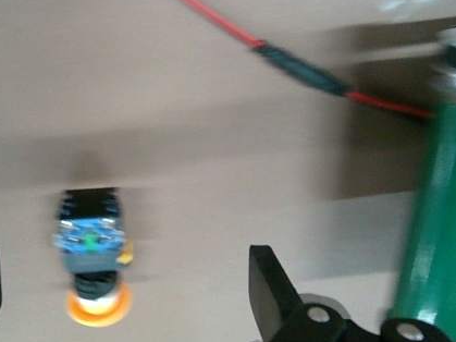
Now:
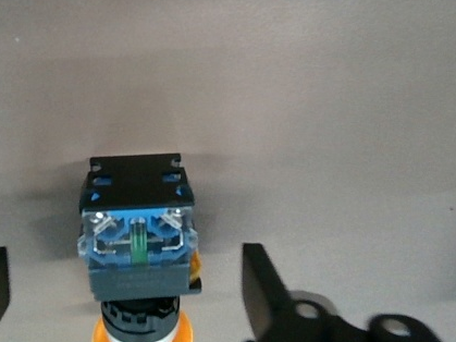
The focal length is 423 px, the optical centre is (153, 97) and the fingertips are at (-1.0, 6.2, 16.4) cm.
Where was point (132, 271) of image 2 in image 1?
[87, 255]
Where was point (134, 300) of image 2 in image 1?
[89, 272]
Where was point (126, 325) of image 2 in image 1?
[86, 288]
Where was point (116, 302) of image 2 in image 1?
[80, 274]
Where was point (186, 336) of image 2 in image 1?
[126, 297]
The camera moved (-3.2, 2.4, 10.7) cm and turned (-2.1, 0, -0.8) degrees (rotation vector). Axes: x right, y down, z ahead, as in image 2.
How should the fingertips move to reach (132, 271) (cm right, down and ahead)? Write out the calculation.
Same point in image 1: (87, 255)
Lens distortion: small
Without the rotation = (87, 255) rotated by (2.1, 0, 0.8) degrees = (86, 237)
Parallax in x = 86 − 132 = -46 px
Pixels from centre = 86 − 153 = -67 px
Depth = (focal length × move right − pixels from centre × move ahead) / parallax = (423 × (-3.2) − (-67) × 10.7) / (-46) = (-1353.6 − (-716.9)) / (-46) = -636.7 / (-46) = 13.8 cm
Right of the camera = (x − centre x) × depth / focal length = (132 − 153) × 13.8 / 423 = -0.7 cm
Down from the camera = (y − centre y) × depth / focal length = (271 − 97) × 13.8 / 423 = 5.7 cm
Offset = (right, down, depth) − fingertips = (-0.7, 5.7, 13.8) − (-1.0, 6.2, 16.4) = (0.3, -0.5, -2.6) cm
Between the fingers? maybe
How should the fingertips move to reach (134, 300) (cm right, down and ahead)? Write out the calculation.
Same point in image 1: (89, 272)
Lens distortion: small
Without the rotation = (89, 272) rotated by (2.1, 0, 0.8) degrees = (88, 253)
Parallax in y = 253 − 300 = -47 px
Pixels from centre = 253 − 97 = 156 px
Depth = (focal length × move down − pixels from centre × move ahead) / parallax = (423 × 2.4 − 156 × 10.7) / (-47) = (1015.2 − 1669.2) / (-47) = -654 / (-47) = 13.9 cm
Right of the camera = (x − centre x) × depth / focal length = (134 − 153) × 13.9 / 423 = -0.6 cm
Down from the camera = (y − centre y) × depth / focal length = (300 − 97) × 13.9 / 423 = 6.7 cm
Offset = (right, down, depth) − fingertips = (-0.6, 6.7, 13.9) − (-1.0, 6.2, 16.4) = (0.4, 0.5, -2.5) cm
Between the fingers? maybe
